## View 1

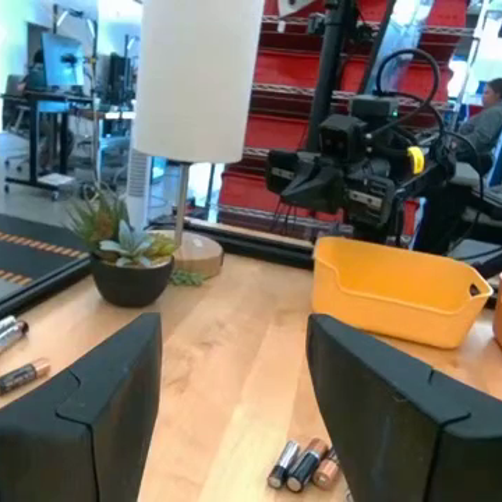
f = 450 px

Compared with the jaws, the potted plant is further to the left in the image.
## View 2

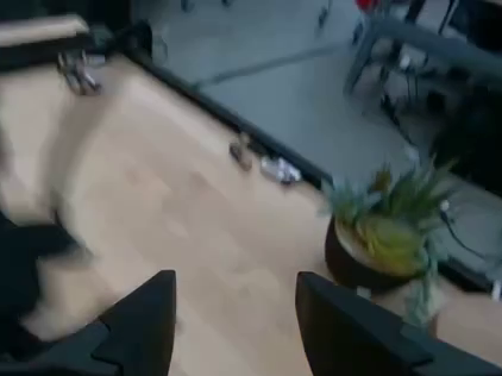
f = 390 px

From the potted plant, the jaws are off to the left as seen in the photo.
